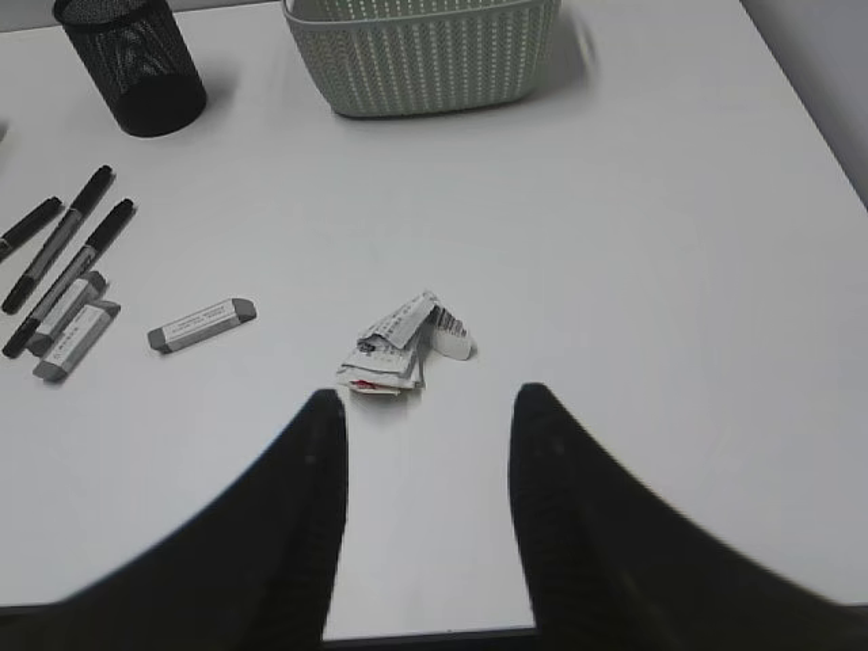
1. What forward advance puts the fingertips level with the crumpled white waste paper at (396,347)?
21.3 cm
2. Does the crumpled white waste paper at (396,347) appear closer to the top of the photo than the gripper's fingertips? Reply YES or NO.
YES
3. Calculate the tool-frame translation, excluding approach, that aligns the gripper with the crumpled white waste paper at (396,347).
left: 1.4 cm, then down: 9.7 cm
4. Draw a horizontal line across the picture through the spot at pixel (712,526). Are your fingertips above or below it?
above
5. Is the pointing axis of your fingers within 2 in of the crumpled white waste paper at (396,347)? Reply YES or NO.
NO
